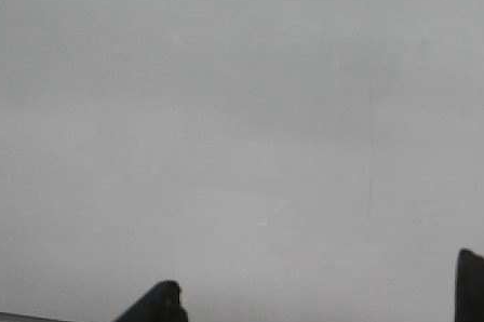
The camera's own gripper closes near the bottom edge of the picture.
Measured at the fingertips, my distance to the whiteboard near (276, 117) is 0.226 m.
